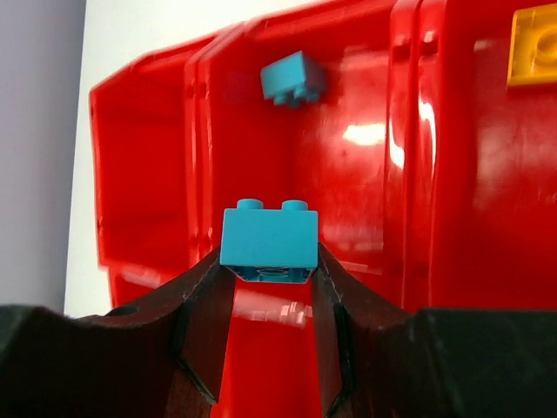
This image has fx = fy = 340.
Is the teal-blue brick located at (268, 238)'s pixel column index in the image lower than the orange-yellow brick located at (533, 47)'s?
Yes.
Suppose a coordinate system puts the teal-blue brick located at (268, 238) at a lower x than the orange-yellow brick located at (533, 47). Toward which image side, right or left, does x increase?
Right.
